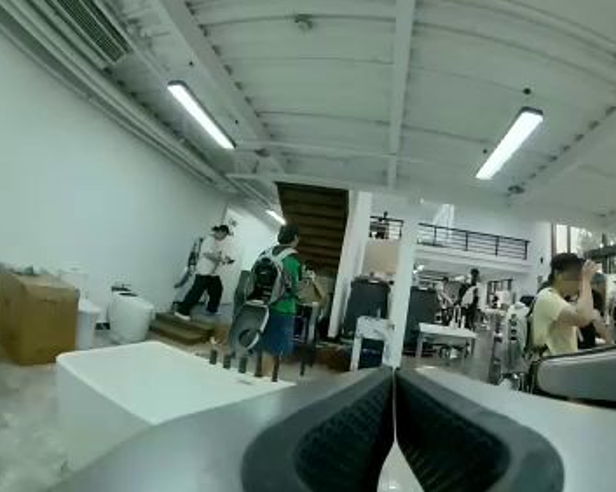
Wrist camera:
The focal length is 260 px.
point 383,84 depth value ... 203 cm
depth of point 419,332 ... 317 cm
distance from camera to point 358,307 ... 376 cm
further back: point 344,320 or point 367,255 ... point 367,255
